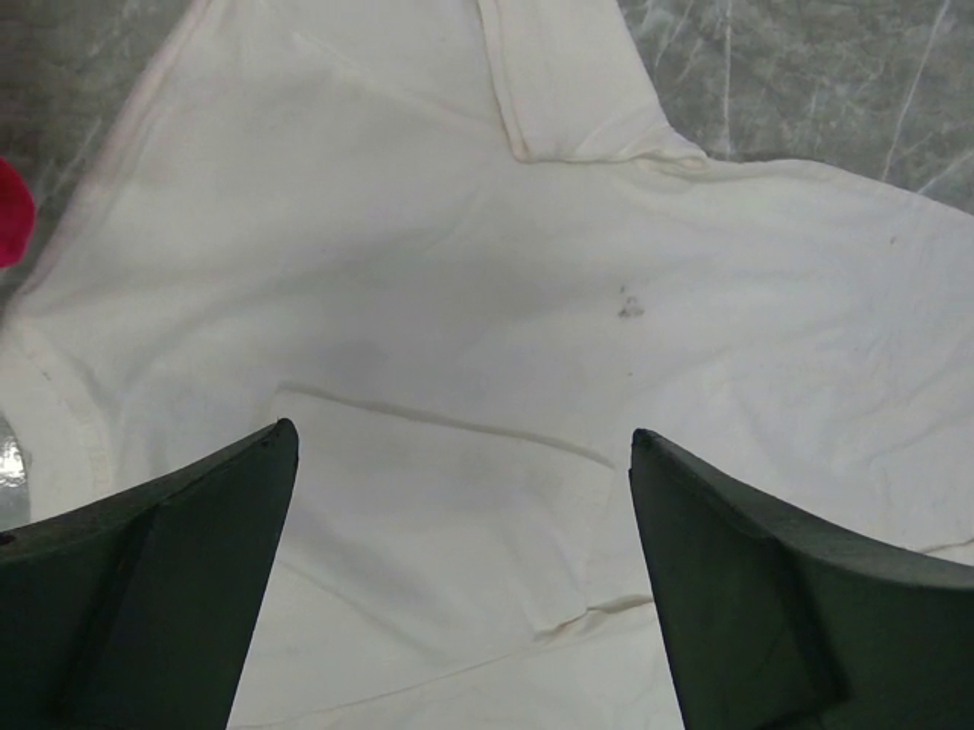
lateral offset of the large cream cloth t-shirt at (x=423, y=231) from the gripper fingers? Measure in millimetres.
left by 23 mm
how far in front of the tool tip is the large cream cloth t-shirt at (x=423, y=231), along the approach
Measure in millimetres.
135 mm
